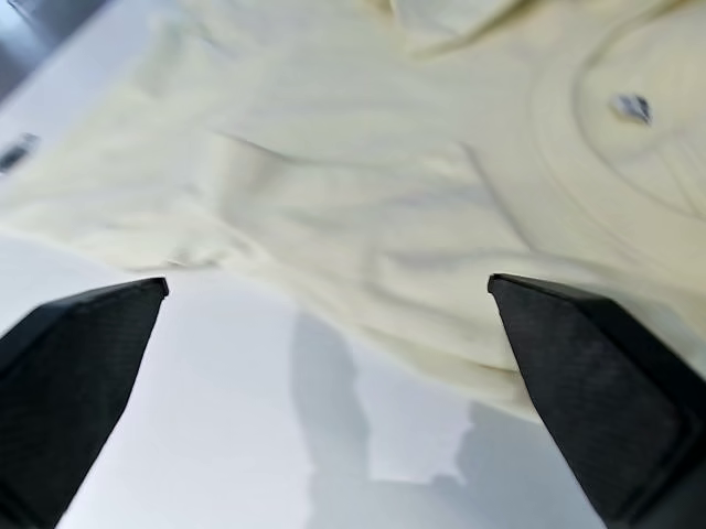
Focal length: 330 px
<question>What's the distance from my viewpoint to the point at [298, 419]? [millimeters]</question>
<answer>137 mm</answer>
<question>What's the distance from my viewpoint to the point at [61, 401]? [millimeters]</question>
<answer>61 mm</answer>
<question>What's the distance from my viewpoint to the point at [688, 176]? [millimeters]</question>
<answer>129 mm</answer>
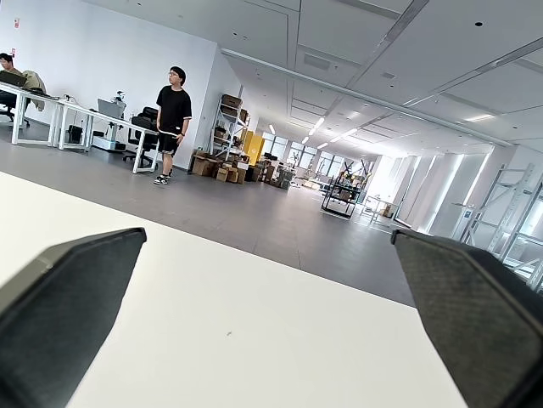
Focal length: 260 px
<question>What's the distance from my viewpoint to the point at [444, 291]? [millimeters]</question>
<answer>69 mm</answer>
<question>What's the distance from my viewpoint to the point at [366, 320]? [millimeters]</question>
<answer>366 mm</answer>
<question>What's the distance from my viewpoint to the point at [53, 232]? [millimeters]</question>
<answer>328 mm</answer>
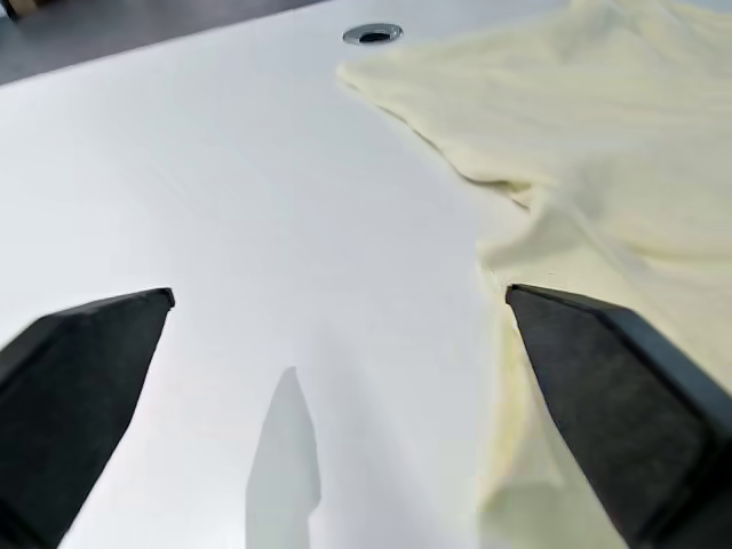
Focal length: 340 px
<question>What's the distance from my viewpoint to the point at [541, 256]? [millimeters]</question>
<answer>166 mm</answer>
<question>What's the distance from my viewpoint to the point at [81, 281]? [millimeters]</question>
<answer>182 mm</answer>
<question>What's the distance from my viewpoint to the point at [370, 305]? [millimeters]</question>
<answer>157 mm</answer>
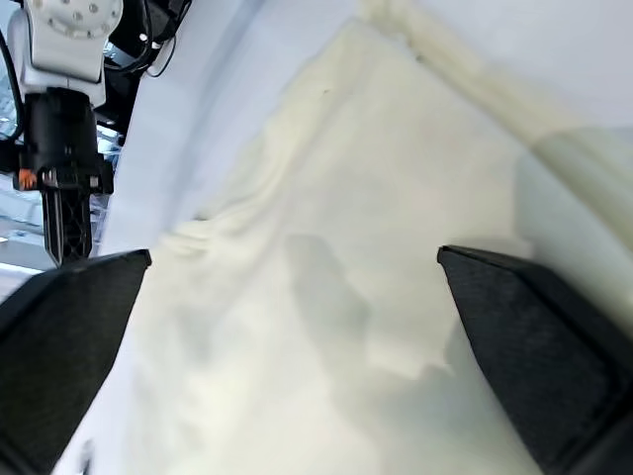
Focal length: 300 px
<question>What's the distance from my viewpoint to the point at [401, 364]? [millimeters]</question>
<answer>101 mm</answer>
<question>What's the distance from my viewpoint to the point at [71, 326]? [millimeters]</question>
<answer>65 mm</answer>
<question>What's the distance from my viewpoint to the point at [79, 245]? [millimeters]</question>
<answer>224 mm</answer>
